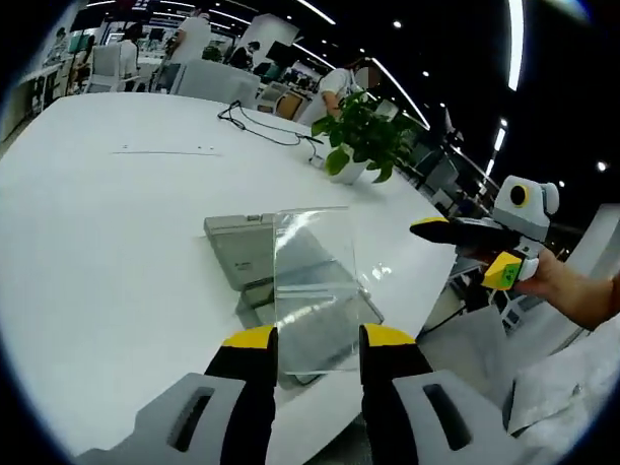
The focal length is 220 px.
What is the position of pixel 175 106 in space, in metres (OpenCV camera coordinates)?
(-0.514, -0.476, 0.584)

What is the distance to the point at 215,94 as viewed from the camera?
0.871 m

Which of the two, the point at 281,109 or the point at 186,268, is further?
the point at 281,109

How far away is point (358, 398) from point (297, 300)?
0.191 meters

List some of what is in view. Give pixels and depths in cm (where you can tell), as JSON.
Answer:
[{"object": "clear divider", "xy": [314, 288]}, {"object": "plant", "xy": [362, 136], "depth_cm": 60.7}]

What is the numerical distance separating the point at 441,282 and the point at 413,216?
44.2 centimetres

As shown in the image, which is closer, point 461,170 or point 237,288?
point 237,288

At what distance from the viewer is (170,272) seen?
0.213 m

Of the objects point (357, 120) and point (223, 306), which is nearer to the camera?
point (223, 306)

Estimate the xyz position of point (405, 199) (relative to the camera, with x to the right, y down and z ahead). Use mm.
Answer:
(540, -188, 1121)

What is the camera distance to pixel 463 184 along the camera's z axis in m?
3.982

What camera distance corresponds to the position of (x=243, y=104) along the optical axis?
99.3 cm

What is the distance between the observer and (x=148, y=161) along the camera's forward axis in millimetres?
319

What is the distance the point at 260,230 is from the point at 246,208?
0.271ft

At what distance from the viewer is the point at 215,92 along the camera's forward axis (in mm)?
865

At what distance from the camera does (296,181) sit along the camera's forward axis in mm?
563

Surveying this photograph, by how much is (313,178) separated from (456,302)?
96.35 inches

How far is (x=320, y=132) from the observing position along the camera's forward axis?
631 mm
